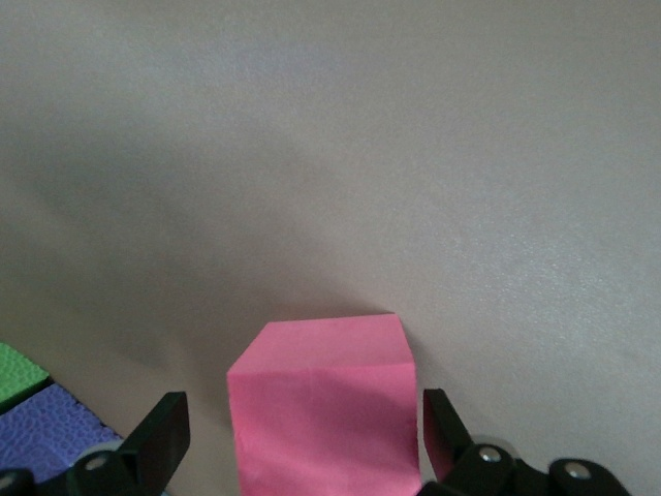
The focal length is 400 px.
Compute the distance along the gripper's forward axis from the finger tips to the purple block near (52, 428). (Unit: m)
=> 0.005 m
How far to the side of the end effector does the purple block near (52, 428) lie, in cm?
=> Left by 11.0 cm
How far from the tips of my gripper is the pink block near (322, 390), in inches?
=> 1.7 in
